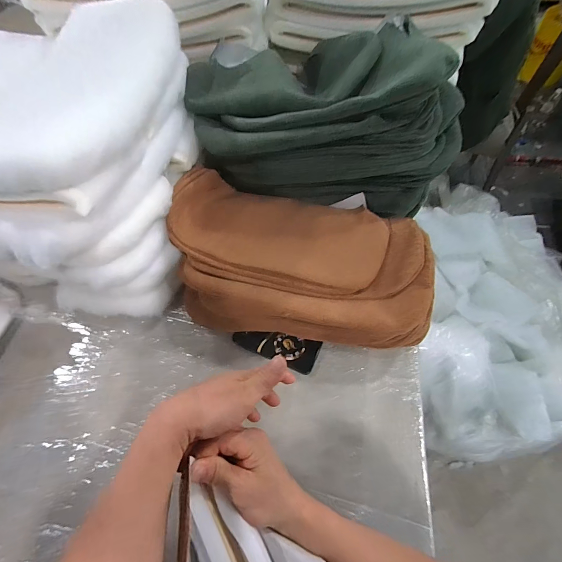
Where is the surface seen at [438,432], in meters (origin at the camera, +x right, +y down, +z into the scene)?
(0.481, 0.460, 0.977)

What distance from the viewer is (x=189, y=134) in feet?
2.10

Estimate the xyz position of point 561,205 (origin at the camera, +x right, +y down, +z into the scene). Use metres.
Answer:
(1.427, -0.383, 1.630)

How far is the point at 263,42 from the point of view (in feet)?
2.41

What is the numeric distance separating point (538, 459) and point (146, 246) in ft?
5.04

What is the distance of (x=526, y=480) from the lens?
3.607ft

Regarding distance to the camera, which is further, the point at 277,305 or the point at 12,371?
the point at 12,371

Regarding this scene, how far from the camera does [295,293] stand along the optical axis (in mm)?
558

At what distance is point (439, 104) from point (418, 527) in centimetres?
70.6

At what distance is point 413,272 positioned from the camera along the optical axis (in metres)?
0.56

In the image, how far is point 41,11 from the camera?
0.64 metres

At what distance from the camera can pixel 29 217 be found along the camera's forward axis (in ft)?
1.51

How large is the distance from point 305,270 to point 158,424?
385 mm

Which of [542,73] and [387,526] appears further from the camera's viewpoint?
[542,73]

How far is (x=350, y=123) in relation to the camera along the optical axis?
57.1 centimetres

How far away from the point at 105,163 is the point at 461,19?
76.6 cm

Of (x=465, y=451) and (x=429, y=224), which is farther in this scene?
(x=429, y=224)

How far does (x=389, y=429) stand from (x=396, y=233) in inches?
14.06

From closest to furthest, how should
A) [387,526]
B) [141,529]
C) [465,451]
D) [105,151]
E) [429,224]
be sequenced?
[141,529] < [105,151] < [387,526] < [465,451] < [429,224]

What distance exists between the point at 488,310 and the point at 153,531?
3.721 ft

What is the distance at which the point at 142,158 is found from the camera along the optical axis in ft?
1.75

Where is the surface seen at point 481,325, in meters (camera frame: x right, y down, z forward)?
(0.627, 0.139, 1.003)

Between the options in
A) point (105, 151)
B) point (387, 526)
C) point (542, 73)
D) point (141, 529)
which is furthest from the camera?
point (542, 73)
